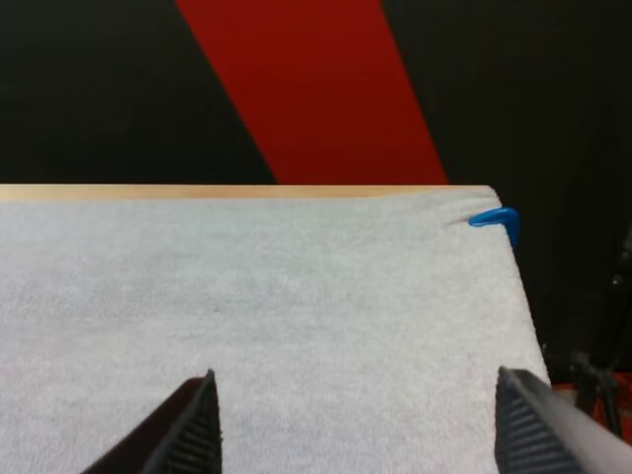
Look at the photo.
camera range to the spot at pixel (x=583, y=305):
1175mm
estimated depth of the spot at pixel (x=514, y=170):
1019mm
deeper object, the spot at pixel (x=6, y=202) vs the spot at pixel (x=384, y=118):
the spot at pixel (x=384, y=118)
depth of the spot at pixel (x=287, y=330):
554mm
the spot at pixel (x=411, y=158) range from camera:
1041mm
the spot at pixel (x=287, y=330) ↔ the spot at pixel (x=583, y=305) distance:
821mm
